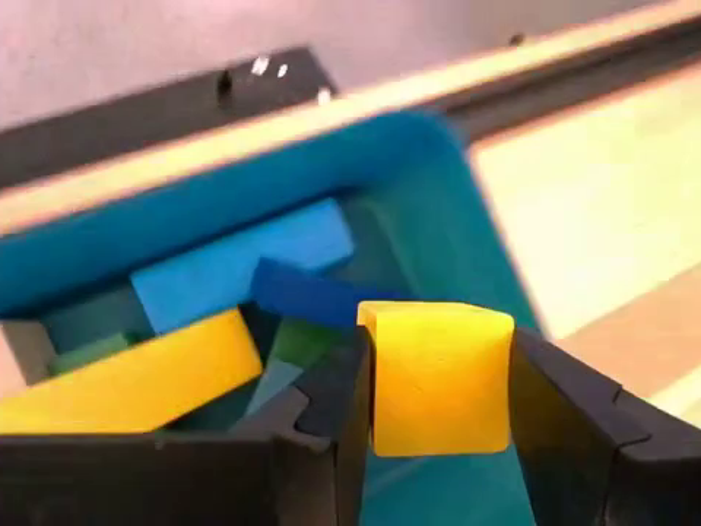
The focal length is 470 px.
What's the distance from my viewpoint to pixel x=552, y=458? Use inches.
2.9 in
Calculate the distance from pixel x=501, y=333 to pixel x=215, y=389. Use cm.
9.7 cm
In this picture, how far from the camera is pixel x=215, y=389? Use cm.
15.1 cm
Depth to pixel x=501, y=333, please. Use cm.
9.2 cm
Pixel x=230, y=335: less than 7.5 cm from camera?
No
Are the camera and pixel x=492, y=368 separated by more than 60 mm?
Yes
